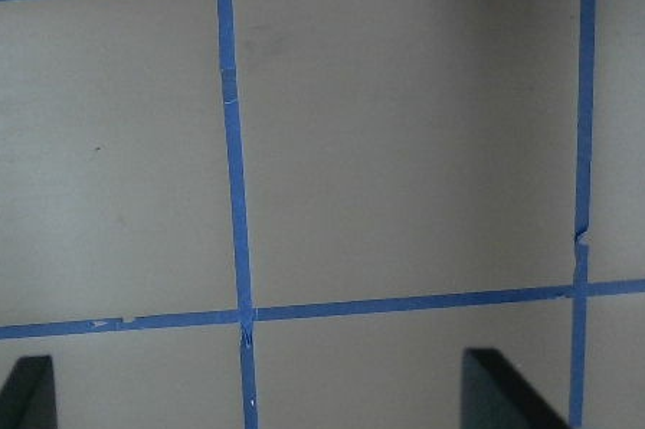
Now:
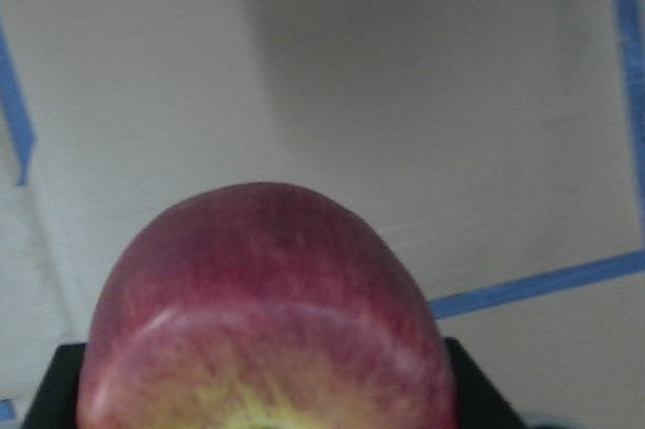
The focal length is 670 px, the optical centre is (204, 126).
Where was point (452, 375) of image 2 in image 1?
on the gripper
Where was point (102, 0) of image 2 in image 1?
out of view
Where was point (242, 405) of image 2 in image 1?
out of view
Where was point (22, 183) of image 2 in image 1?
out of view
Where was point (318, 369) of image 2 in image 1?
out of view
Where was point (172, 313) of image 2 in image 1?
out of view
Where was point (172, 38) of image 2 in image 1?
out of view
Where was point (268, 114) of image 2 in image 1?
out of view
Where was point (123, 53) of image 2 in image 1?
out of view
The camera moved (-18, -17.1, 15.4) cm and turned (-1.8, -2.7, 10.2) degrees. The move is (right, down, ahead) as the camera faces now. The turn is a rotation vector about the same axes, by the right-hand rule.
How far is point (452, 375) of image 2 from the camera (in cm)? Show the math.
Same point in image 1: it moves with the camera, so can't triangulate
Depth by eye ≈ 12.7 cm
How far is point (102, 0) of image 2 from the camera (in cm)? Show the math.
Same point in image 1: out of view, so can't triangulate
Depth by eye ≈ 26.4 cm
